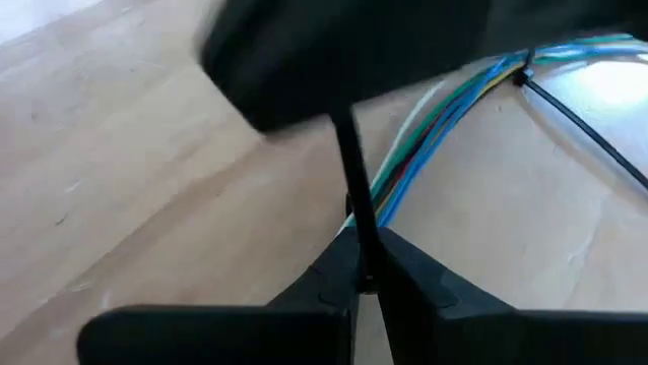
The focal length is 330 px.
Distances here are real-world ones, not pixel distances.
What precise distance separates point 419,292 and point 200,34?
15.0cm

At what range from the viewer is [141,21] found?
0.501ft

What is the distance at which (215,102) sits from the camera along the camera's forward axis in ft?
0.45

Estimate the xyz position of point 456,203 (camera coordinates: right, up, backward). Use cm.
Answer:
(5.3, -0.9, -13.0)

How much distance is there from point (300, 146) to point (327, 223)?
0.03 m

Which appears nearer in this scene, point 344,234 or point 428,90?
point 344,234

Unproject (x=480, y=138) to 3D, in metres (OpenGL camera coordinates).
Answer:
(0.071, 0.020, -0.147)

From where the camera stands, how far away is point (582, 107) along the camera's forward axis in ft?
0.54

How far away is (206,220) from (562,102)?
0.580 feet

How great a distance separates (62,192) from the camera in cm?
11.3

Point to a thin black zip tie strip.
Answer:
[348, 182]

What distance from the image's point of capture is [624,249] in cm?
12.9

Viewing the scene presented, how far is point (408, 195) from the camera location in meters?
0.13

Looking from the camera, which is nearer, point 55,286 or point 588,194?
point 55,286

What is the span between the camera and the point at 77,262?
0.341 ft

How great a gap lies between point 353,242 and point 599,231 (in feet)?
0.37

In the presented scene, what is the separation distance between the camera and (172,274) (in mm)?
106

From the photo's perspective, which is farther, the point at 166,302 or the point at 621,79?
the point at 621,79
